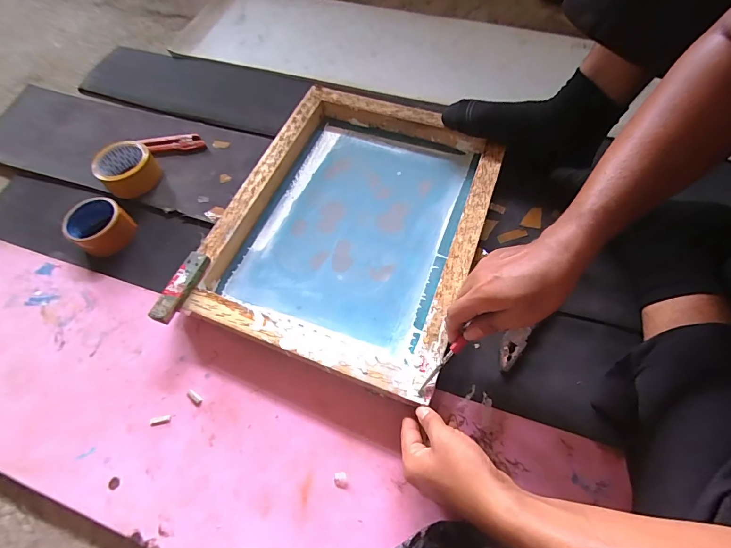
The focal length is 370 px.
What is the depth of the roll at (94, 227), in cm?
60.3
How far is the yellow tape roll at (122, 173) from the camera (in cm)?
65.5
